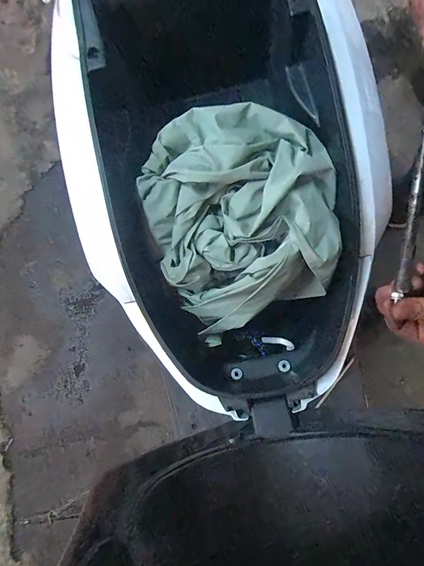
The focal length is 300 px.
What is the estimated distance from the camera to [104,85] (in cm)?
36.9

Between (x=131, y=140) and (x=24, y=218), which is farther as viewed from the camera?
(x=24, y=218)

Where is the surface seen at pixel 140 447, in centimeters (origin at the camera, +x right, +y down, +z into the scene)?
(-21.8, 50.2, 93.2)

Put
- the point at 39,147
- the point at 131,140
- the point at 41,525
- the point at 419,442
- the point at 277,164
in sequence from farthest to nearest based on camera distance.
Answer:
1. the point at 39,147
2. the point at 41,525
3. the point at 131,140
4. the point at 277,164
5. the point at 419,442

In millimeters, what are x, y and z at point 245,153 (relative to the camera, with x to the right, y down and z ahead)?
(39, -148, 351)

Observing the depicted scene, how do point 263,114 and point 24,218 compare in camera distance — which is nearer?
point 263,114

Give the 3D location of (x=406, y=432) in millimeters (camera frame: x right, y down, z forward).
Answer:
(194, 148, 303)

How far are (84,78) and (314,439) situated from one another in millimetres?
489

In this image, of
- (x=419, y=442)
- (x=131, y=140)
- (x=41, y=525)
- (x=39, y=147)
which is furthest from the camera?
(x=39, y=147)

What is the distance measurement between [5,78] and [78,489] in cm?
163.4

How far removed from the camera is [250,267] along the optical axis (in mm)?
389

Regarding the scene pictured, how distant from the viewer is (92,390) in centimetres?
100.8

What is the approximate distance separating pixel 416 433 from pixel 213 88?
0.532 meters

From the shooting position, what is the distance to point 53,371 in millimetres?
1038

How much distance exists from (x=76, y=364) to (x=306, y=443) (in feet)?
2.910

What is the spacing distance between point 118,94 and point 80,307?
843 mm

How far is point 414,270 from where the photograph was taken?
29.5 cm

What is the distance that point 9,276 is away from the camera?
46.21 inches

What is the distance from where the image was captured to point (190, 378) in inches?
16.23

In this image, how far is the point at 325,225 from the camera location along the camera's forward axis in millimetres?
354

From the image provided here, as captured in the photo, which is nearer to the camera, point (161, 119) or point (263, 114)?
point (263, 114)

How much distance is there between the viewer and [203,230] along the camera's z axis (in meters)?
0.385

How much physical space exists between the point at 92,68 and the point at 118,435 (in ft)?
3.141
